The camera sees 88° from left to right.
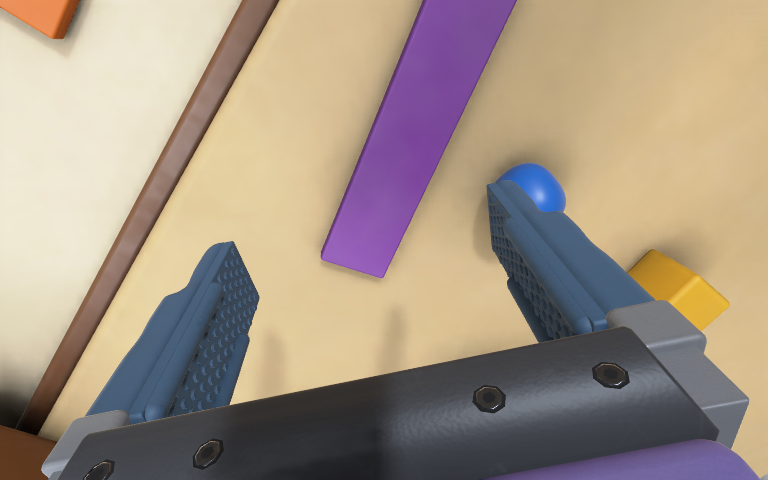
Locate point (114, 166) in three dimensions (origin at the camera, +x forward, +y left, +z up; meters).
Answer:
(0.279, 0.189, 0.051)

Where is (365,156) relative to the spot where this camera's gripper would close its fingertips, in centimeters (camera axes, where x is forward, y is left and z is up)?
(10.4, 0.5, 5.6)

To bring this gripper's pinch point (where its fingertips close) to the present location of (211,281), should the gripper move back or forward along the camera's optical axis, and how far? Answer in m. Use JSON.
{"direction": "back", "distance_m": 0.027}

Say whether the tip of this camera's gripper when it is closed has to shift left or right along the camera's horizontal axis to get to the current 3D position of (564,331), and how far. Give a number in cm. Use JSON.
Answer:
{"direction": "right", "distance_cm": 5.0}

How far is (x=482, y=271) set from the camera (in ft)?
1.06

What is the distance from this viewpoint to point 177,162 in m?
0.27

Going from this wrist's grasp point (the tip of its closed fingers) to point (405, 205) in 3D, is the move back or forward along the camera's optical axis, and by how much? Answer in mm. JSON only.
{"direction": "forward", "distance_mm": 123}

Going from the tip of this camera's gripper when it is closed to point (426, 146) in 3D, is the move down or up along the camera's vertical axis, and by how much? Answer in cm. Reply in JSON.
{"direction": "up", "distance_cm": 6.3}

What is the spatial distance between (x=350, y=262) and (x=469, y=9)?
0.18 m

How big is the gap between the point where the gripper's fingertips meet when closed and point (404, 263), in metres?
0.16

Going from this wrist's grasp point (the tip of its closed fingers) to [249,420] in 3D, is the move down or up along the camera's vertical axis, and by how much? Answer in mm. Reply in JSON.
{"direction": "down", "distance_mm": 28}

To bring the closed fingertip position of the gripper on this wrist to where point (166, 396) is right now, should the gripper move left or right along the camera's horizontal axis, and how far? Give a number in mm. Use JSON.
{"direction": "left", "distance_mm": 42}

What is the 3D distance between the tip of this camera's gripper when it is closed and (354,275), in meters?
0.16

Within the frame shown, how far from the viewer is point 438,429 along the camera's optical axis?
5.6cm

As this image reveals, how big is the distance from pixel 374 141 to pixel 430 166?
4.2cm

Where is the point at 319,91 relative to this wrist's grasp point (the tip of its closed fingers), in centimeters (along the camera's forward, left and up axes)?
(9.5, 3.4, 9.4)

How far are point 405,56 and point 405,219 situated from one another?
0.10 meters

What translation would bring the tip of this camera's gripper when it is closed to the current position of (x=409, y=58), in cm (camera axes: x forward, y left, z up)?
(8.3, -2.2, 10.9)

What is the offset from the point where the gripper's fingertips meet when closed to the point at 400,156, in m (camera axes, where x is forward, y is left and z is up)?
(0.108, -0.018, 0.056)

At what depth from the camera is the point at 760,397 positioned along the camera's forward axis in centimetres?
44.5
